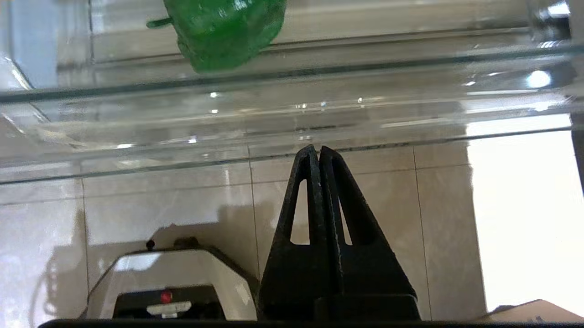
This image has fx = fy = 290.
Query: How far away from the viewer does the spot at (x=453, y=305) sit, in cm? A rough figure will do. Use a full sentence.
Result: From the look of it, the spot at (x=453, y=305) is 102 cm from the camera.
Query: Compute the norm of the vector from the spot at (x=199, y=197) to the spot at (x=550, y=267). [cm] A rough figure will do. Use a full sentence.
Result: Taking depth into account, the spot at (x=199, y=197) and the spot at (x=550, y=267) are 126 cm apart.
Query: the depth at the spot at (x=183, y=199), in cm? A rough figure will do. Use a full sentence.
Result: The camera sees the spot at (x=183, y=199) at a depth of 102 cm.
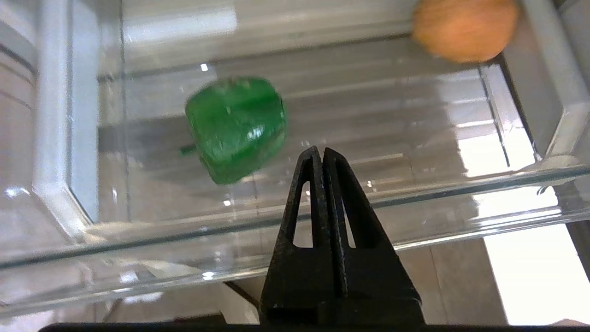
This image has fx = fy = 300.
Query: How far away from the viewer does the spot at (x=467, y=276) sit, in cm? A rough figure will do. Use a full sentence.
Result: From the look of it, the spot at (x=467, y=276) is 101 cm from the camera.
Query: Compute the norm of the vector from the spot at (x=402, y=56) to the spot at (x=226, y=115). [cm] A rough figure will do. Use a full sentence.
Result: Taking depth into account, the spot at (x=402, y=56) and the spot at (x=226, y=115) are 25 cm apart.
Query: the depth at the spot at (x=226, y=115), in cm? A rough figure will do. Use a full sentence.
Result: The camera sees the spot at (x=226, y=115) at a depth of 23 cm.
